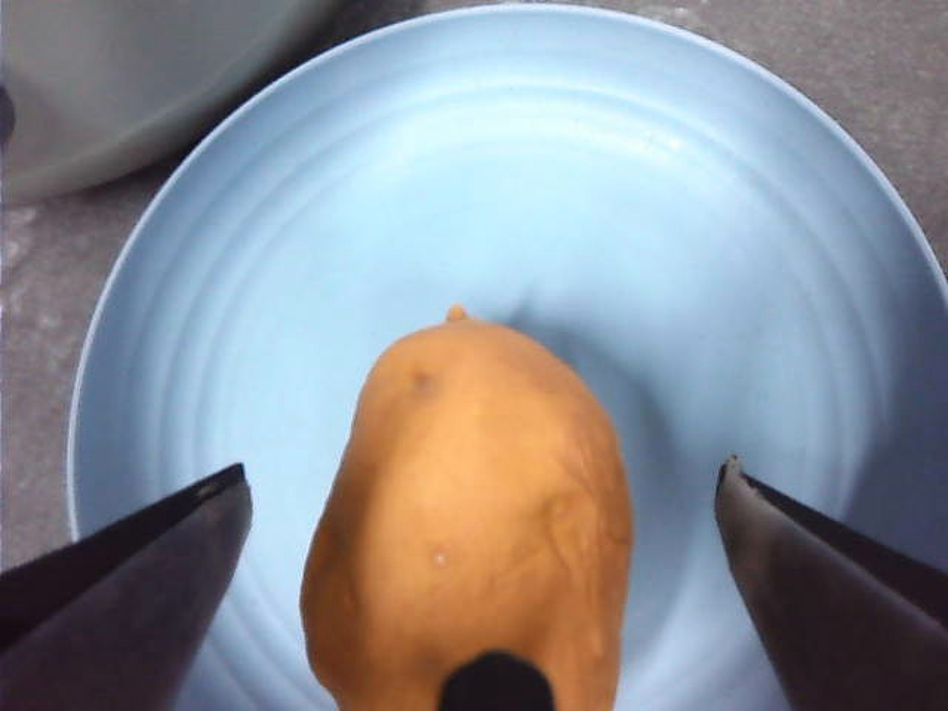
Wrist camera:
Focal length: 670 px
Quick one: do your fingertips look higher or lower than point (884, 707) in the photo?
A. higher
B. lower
A
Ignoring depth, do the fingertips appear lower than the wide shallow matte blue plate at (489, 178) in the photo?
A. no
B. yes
B
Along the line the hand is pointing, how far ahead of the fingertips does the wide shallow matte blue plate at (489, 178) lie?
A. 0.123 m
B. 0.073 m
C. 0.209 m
B
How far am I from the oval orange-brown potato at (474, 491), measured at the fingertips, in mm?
21 mm.
